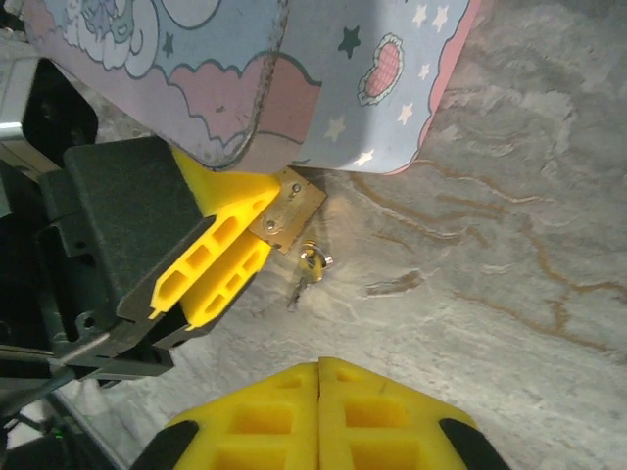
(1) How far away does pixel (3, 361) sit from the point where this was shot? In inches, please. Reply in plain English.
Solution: Along the camera's viewing axis, pixel (3, 361) is 4.0 inches out.
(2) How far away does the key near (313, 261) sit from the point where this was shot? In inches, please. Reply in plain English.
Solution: Along the camera's viewing axis, the key near (313, 261) is 6.5 inches out.
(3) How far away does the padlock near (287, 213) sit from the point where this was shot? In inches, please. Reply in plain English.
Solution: Along the camera's viewing axis, the padlock near (287, 213) is 6.0 inches out.
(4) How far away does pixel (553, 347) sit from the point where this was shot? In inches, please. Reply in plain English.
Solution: Along the camera's viewing axis, pixel (553, 347) is 4.2 inches out.
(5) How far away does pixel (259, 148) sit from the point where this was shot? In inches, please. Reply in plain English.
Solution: Along the camera's viewing axis, pixel (259, 148) is 3.2 inches out.
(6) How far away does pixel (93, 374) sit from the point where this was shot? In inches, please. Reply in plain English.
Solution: Along the camera's viewing axis, pixel (93, 374) is 5.1 inches out.
